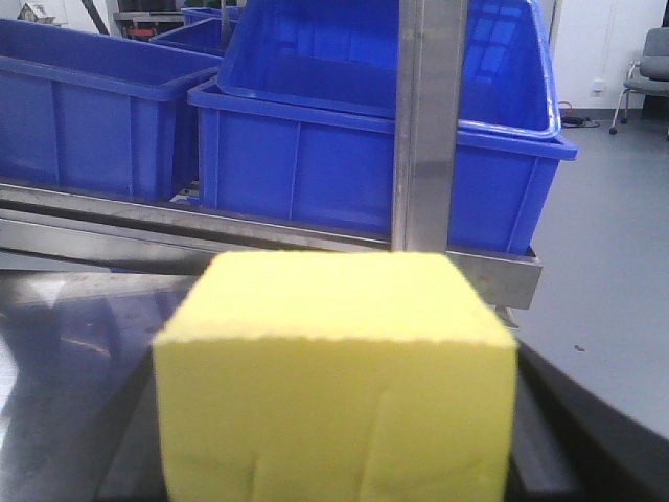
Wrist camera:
Depth reading at the point at (285, 407)?
=> About 7.5cm
Does the yellow foam block near (335, 387) lie farther from the camera than the point at (341, 180)?
=> No
Which of the point at (625, 398) and the point at (626, 211) is at the greater distance from the camera?
=> The point at (626, 211)
How far away does the point at (591, 431) sit from the point where this was shot?
=> About 7.7cm
What's the z-distance of the point at (160, 86) from the camera?
=> About 63.2cm
Find the depth of the point at (520, 459).
=> About 8.3cm
